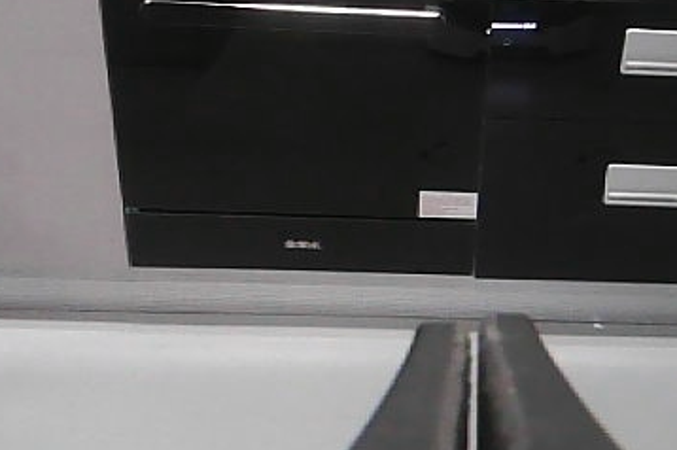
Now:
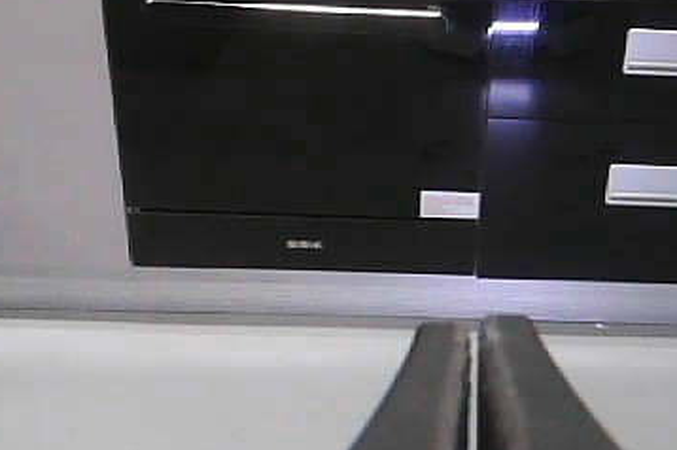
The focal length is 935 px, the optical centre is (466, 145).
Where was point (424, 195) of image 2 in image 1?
[423, 195]
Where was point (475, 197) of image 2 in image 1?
[473, 197]
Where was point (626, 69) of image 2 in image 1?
[624, 68]
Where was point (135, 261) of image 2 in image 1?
[133, 262]
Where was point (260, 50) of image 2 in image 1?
[258, 50]
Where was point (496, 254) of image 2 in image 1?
[494, 254]
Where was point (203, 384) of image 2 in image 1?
[201, 384]
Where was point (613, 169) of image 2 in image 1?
[611, 169]
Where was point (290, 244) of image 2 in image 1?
[288, 245]
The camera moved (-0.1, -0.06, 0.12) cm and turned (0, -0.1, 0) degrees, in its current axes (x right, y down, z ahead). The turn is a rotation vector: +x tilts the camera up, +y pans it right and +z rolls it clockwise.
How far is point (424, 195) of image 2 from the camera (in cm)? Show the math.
Match in image 1: (423, 195)
Lens distortion: small
Corrected for the turn = (423, 195) rotated by (0, 0.1, 0) degrees = (425, 195)
Shift in x = 425 - 424 = 1 px, too small to triangulate
Depth by eye ~ 156.5 cm
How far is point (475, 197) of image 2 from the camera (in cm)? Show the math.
Match in image 1: (473, 197)
Lens distortion: small
Corrected for the turn = (473, 197) rotated by (0, 0.1, 0) degrees = (475, 197)
Shift in x = 475 - 475 = 0 px, too small to triangulate
Depth by eye ~ 157.2 cm
